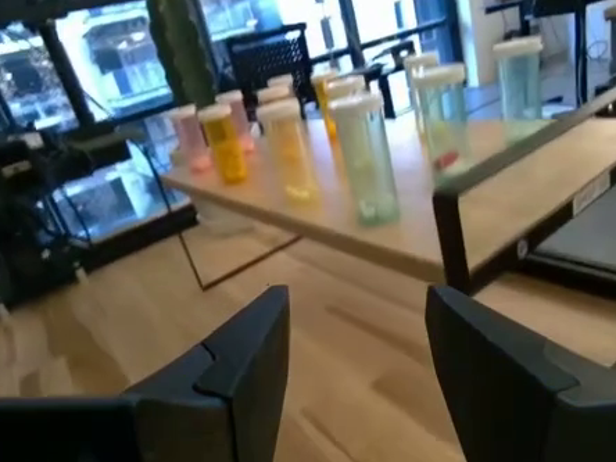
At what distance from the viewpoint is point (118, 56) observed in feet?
7.82

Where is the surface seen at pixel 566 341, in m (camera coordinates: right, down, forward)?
(0.188, 0.081, 0.320)

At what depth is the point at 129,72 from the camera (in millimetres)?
2441

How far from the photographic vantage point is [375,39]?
4537mm

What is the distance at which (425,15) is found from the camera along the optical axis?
475.1 centimetres

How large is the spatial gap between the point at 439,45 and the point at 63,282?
5.12 meters

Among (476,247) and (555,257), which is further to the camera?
(555,257)

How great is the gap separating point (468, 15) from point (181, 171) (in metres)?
5.24

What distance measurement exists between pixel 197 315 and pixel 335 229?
0.989 feet

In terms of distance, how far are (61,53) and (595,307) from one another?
841 mm

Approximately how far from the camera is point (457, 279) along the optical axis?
17.2 centimetres

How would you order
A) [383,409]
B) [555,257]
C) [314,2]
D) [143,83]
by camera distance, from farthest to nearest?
[314,2] > [143,83] > [555,257] > [383,409]

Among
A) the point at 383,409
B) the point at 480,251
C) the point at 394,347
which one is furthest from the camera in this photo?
the point at 394,347

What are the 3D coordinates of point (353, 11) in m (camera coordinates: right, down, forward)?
(0.446, -2.150, 4.355)

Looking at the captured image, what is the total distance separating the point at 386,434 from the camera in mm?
289

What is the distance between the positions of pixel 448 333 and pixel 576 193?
0.507 ft

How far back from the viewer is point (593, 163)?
9.00 inches

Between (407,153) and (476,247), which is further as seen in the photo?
(407,153)

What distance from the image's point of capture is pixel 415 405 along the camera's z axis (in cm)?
30.3

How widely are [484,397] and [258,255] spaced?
1.709 feet

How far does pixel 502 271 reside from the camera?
7.17 inches

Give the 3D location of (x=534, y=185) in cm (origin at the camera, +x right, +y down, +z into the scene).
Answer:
(11.5, -2.3, 22.3)

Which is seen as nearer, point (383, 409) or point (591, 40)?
point (383, 409)
